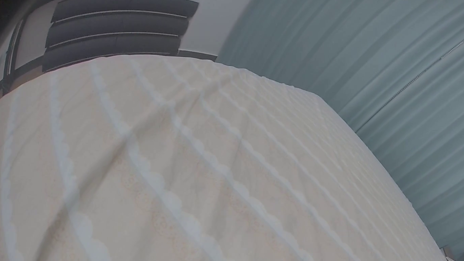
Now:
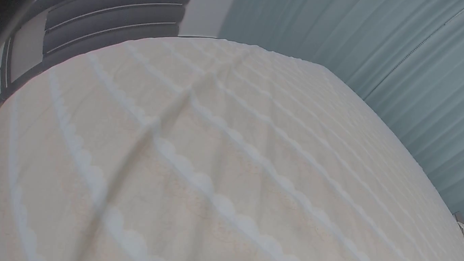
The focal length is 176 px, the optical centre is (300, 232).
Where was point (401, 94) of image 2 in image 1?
[395, 126]
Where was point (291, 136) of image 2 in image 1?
[257, 192]
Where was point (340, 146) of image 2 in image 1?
[321, 196]
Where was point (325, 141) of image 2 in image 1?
[303, 193]
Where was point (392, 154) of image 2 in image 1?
[383, 194]
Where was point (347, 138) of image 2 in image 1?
[332, 184]
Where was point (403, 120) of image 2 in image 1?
[396, 152]
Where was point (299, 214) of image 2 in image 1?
out of view
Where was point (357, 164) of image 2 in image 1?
[341, 218]
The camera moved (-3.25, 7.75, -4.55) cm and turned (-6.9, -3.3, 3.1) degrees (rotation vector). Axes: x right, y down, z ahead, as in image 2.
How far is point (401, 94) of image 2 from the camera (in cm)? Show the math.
In image 1: (395, 126)
Lens distortion: too large to triangulate
Depth by eye: about 94.9 cm
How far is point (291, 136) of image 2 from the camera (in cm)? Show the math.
In image 1: (257, 192)
Lens distortion: too large to triangulate
Depth by eye: about 25.9 cm
